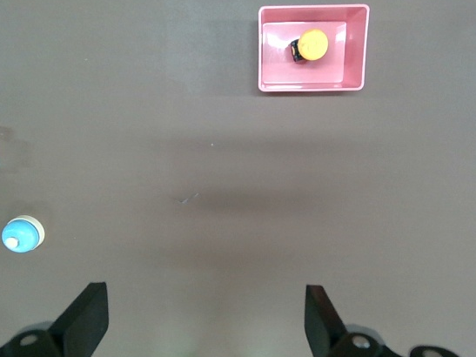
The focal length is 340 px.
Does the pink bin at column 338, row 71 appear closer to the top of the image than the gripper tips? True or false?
true
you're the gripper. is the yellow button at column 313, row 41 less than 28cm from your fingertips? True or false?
false
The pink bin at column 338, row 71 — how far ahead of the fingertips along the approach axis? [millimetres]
374mm
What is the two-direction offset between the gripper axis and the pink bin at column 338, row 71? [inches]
7.1in right, then 6.7in up
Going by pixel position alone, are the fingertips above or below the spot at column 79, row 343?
above
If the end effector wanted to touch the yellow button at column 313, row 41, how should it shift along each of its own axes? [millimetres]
119mm right, then 195mm up, then 293mm forward
